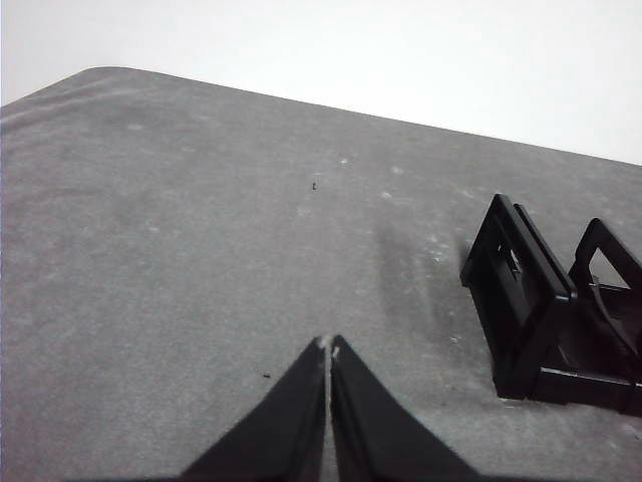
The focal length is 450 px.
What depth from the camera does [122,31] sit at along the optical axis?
0.658 meters

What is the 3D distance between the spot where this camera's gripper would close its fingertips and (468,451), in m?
0.158

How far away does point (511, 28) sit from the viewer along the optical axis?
24.40 inches

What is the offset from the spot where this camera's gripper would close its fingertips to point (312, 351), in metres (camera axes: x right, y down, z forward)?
(-0.005, -0.003, -0.013)

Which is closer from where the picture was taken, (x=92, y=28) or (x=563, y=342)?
(x=563, y=342)

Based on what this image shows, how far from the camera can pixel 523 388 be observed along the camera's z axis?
0.889 ft

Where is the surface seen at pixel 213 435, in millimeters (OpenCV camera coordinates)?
(-56, 94, 223)

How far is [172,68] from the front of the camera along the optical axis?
684mm

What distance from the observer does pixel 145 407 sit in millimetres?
230

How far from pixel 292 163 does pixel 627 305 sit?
1.115 ft

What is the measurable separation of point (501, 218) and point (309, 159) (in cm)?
25.8

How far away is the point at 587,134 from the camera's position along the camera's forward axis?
0.692m

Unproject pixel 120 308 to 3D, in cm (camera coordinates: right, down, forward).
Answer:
(-12.8, 4.1, 28.2)

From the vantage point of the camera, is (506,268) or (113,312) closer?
(113,312)

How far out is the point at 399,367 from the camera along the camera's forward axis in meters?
0.281

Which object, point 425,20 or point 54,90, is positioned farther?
point 425,20

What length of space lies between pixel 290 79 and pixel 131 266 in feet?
1.486

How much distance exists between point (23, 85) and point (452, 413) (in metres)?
0.783

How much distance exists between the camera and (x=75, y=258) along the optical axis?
1.030 feet

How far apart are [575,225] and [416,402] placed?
0.334 meters

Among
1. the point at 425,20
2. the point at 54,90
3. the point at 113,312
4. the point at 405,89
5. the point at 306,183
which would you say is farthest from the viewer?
the point at 405,89

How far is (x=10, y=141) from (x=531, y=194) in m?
0.557

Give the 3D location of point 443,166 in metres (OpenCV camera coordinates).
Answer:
(0.145, -0.095, 0.572)

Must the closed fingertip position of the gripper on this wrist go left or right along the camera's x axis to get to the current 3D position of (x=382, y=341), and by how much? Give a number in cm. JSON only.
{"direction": "right", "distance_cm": 3.4}

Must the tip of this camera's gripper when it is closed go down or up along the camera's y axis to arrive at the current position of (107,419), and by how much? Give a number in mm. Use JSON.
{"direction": "down", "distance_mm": 56}

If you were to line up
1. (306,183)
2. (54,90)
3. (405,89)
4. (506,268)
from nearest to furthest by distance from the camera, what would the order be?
(506,268) → (306,183) → (54,90) → (405,89)

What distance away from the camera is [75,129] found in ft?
1.586
